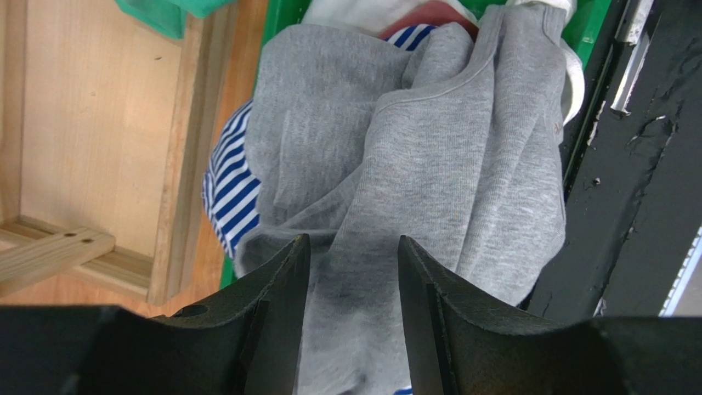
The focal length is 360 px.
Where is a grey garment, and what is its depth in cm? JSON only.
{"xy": [412, 164], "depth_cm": 15.9}
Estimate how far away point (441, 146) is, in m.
0.161
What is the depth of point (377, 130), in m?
0.163
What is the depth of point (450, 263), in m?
0.150
